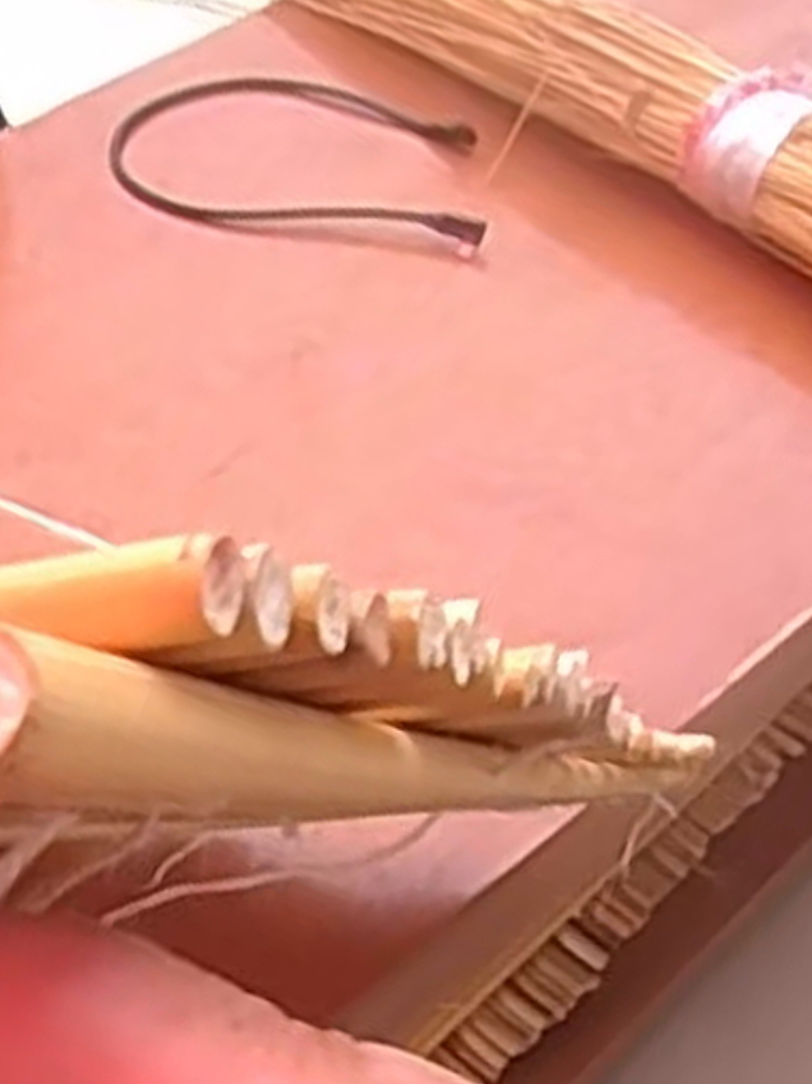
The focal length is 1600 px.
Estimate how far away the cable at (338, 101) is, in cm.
90.3
